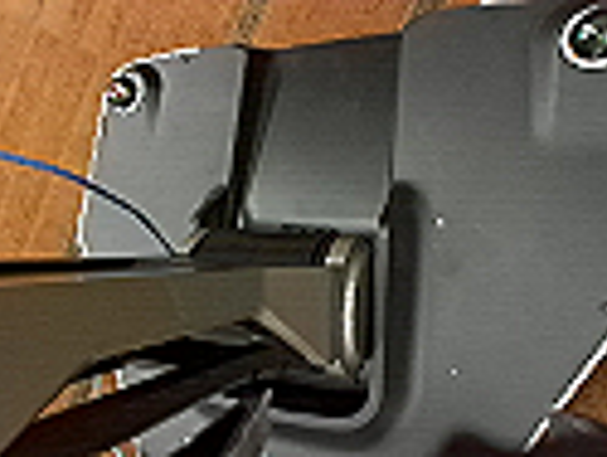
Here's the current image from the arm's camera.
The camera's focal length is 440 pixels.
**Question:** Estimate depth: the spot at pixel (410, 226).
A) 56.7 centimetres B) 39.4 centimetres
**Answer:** B

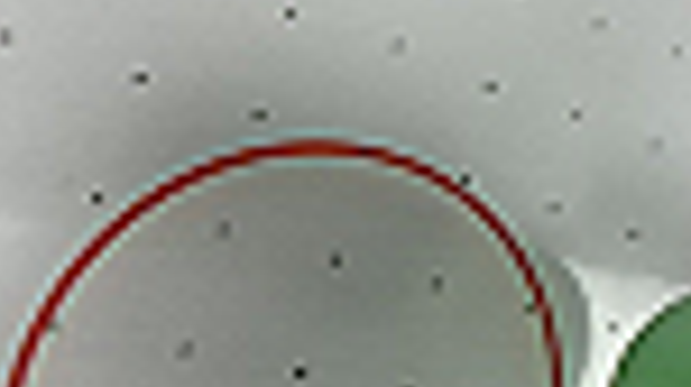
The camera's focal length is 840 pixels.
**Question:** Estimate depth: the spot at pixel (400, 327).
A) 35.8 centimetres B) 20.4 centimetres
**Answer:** B

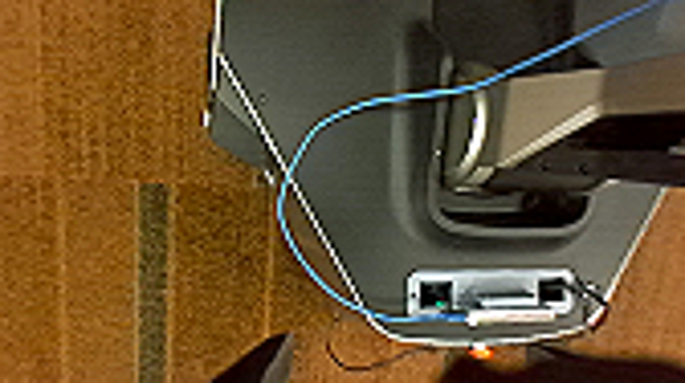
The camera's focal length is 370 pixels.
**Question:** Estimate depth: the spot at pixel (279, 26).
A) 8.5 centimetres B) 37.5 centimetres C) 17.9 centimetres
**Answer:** B

